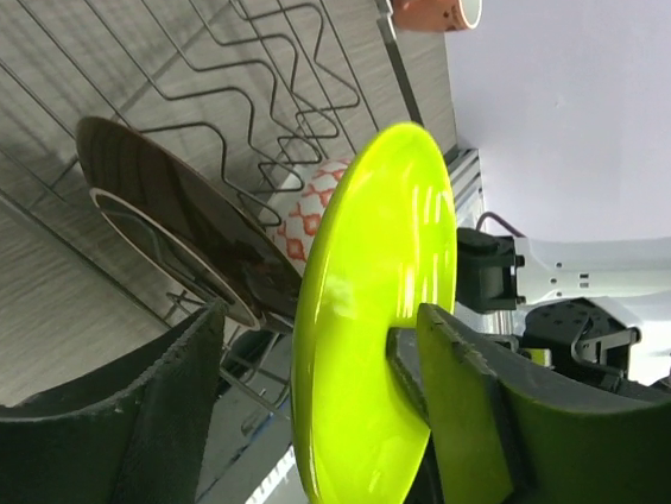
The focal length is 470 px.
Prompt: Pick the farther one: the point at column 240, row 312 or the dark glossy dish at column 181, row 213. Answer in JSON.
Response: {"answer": "point at column 240, row 312"}

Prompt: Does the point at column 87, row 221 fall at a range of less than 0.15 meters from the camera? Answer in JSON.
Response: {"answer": false}

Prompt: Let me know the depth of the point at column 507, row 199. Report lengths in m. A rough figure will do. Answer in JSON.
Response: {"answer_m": 0.83}

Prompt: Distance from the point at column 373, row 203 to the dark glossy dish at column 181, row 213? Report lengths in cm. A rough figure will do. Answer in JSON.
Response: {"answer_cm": 8}

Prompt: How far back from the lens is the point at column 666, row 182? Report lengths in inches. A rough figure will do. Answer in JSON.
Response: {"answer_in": 27}

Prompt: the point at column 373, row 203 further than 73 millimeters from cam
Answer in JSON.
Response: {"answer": true}

